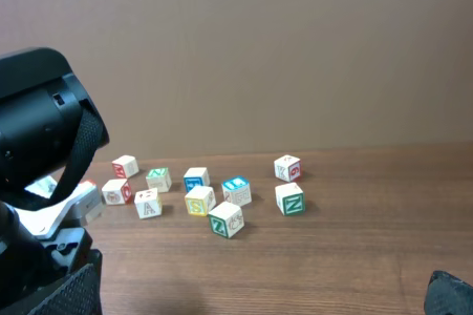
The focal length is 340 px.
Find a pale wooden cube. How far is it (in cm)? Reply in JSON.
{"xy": [200, 200], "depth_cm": 46.2}
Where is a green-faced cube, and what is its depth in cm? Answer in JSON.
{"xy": [236, 185], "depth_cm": 47.6}
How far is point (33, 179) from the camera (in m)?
0.188
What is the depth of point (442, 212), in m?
0.418
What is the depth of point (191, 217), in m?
0.472
